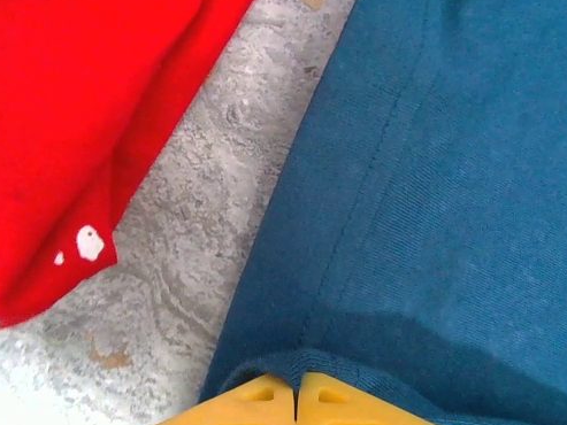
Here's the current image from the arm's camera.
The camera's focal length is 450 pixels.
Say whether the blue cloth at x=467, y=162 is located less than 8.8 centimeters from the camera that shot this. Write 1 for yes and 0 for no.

0

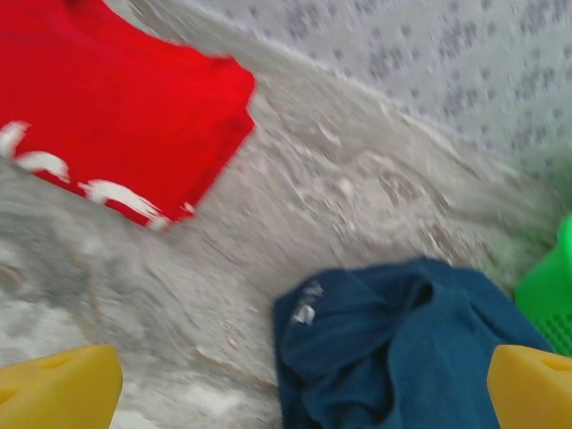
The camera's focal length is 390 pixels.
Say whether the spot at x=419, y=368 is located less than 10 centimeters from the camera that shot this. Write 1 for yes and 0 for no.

0

